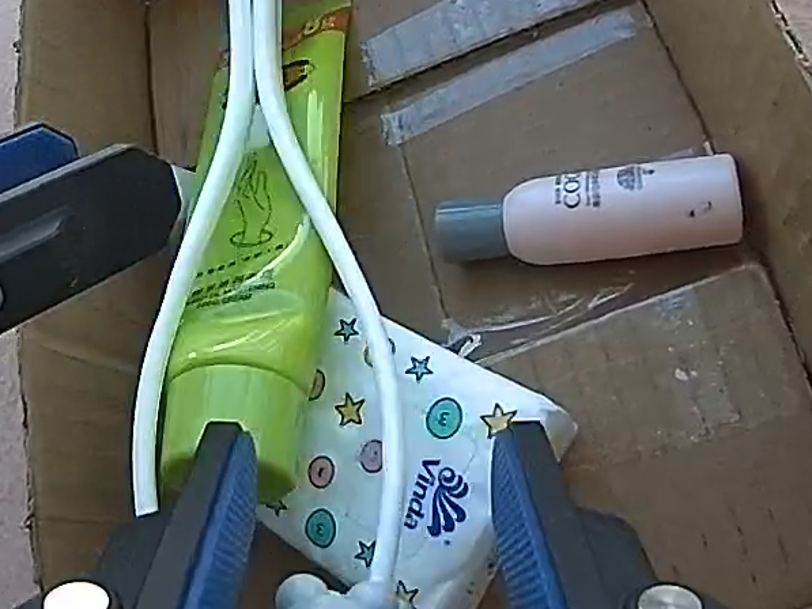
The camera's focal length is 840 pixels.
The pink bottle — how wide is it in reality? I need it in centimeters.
2.0 centimetres

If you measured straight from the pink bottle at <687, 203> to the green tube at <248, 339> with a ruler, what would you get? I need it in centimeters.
9.7 centimetres

